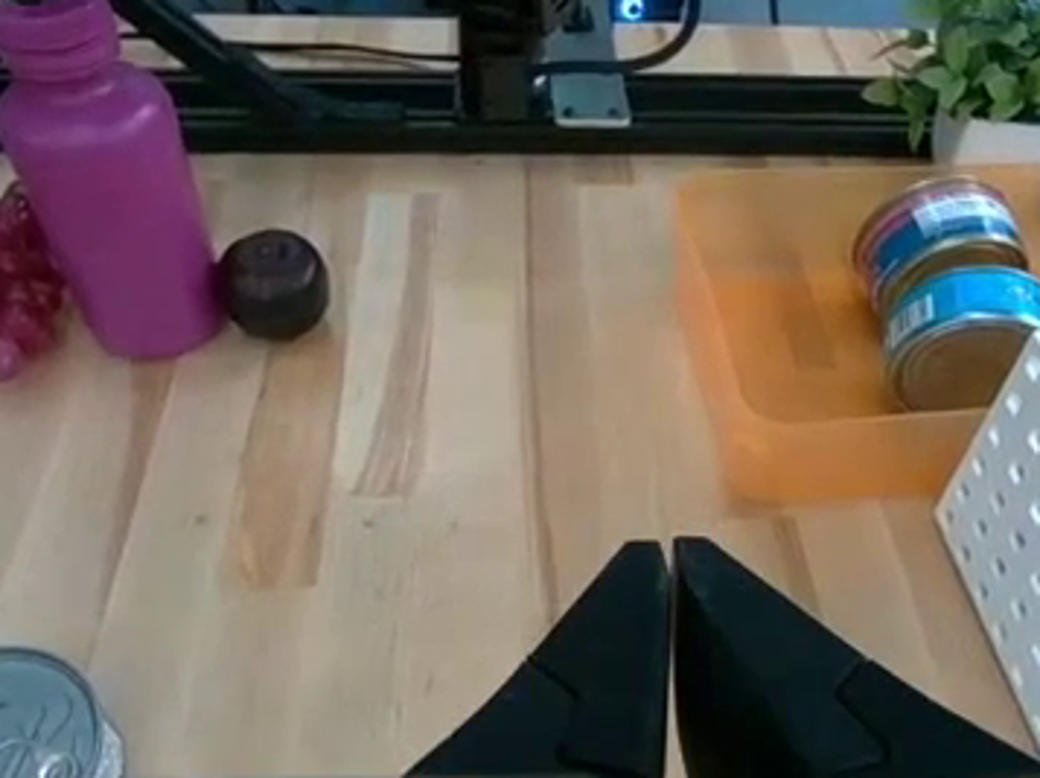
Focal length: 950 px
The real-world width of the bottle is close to 7.1 centimeters.
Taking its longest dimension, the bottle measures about 17.3 centimeters.
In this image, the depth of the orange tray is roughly 40.8 centimeters.
